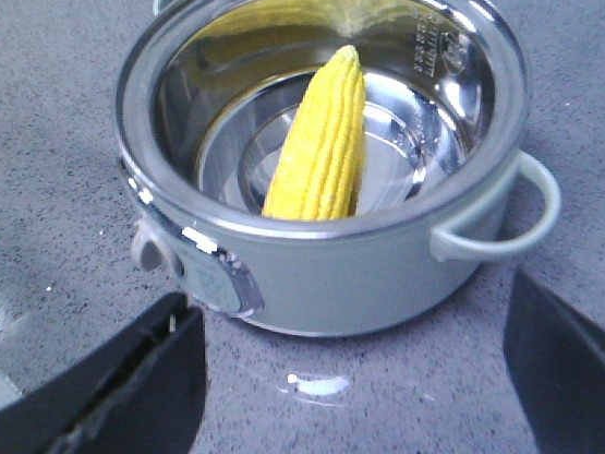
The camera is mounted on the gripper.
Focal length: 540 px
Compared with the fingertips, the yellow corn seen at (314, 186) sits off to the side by 2.0 centimetres to the left.
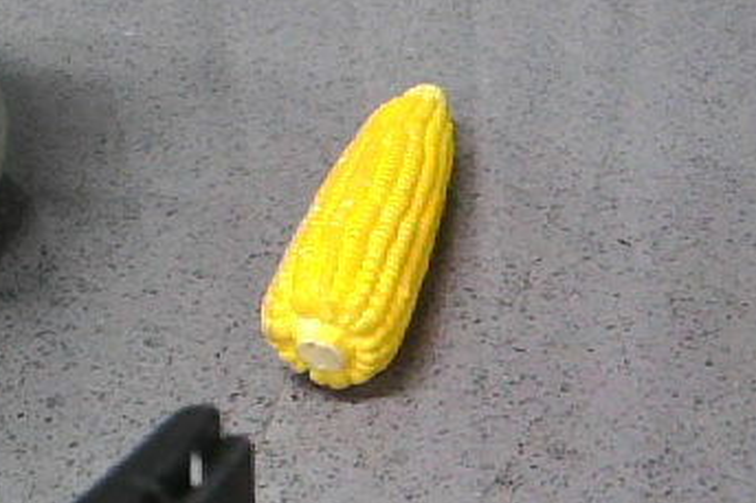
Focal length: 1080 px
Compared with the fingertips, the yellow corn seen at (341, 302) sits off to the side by 5.4 centimetres to the left.
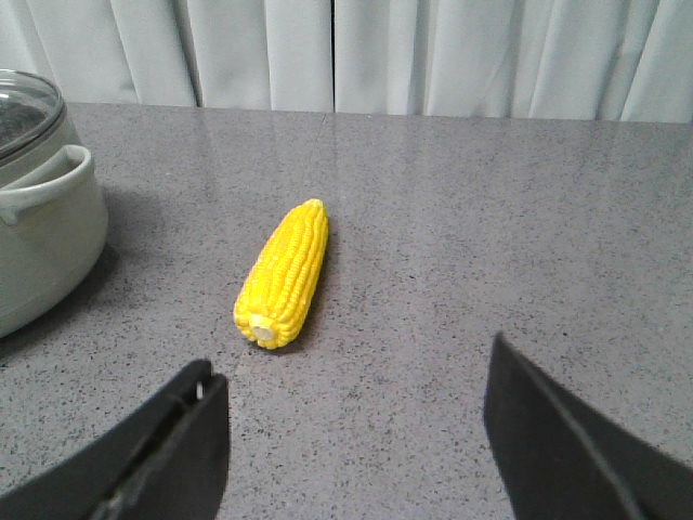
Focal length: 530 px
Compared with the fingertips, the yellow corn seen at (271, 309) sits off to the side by 5.4 centimetres to the left.
